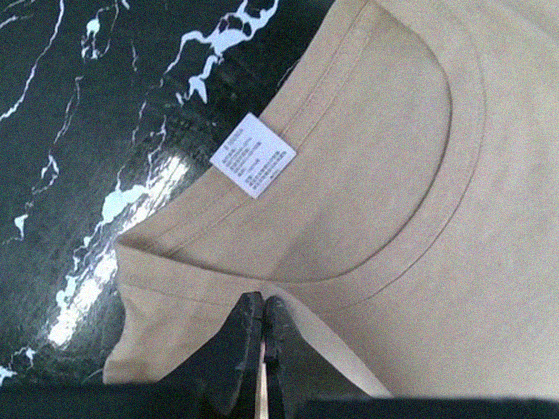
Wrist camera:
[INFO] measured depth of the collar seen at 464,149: 10 inches.
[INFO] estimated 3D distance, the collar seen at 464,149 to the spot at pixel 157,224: 6 inches.
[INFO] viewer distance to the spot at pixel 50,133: 10 inches.
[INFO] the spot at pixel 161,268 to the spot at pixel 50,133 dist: 3 inches.
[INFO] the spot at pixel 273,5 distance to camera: 9 inches.
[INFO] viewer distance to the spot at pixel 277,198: 10 inches.
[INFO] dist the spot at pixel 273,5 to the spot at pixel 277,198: 4 inches.
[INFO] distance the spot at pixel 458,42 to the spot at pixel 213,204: 6 inches.
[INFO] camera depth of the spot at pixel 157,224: 10 inches.
